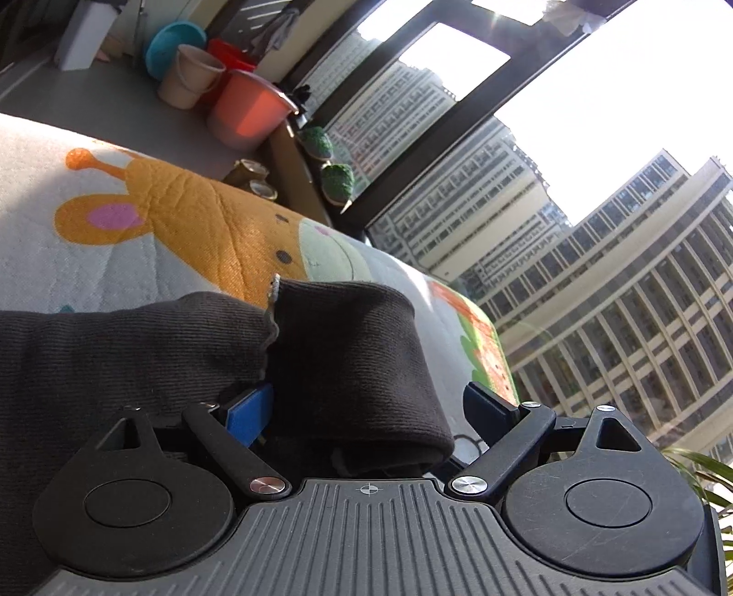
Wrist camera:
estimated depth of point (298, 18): 144 cm
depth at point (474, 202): 99 cm
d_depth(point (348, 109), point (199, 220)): 118 cm
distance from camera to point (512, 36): 83 cm
